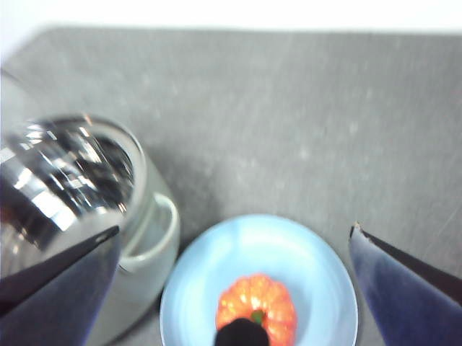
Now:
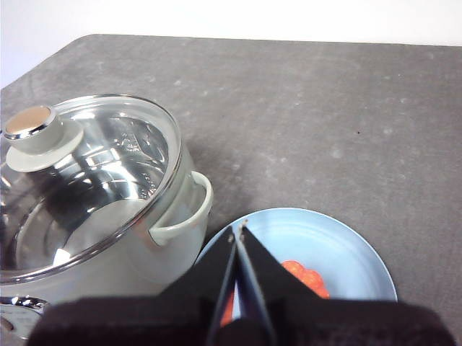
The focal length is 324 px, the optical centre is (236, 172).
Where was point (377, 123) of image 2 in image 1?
[344, 120]
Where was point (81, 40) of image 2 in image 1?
[45, 35]
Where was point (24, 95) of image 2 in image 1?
out of view
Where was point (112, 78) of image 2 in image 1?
[79, 78]
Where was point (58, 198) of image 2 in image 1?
[29, 220]
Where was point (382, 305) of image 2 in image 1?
on the gripper
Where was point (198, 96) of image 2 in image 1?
[168, 96]
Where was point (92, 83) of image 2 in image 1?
[58, 84]
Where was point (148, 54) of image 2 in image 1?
[115, 48]
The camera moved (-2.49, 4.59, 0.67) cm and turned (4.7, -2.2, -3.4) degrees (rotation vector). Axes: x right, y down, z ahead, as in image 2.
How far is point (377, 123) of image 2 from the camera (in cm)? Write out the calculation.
In image 1: (344, 120)
Lens distortion: small
Corrected for the turn = (344, 120) rotated by (-4.7, 2.2, 3.4) degrees = (359, 153)
Parallax in y = 153 − 123 = 30 px
Pixels from centre = 153 − 172 = -19 px
Depth = (focal length × move down − pixels from centre × move ahead) ÷ parallax = (324 × 4.59 − (-19) × 0.67) ÷ 30 = (1487.16 − (-12.73)) ÷ 30 = 1499.89 ÷ 30 = 50.0 cm
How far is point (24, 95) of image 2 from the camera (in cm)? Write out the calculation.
In image 1: out of view, so can't triangulate
Depth ≈ 74.1 cm
